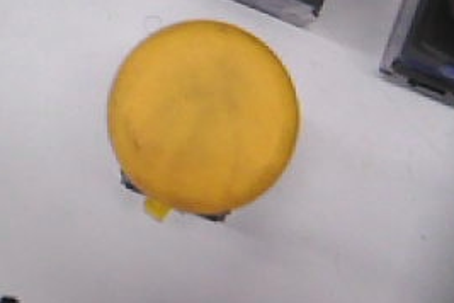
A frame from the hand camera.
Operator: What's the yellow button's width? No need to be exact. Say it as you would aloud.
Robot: Thirty-seven millimetres
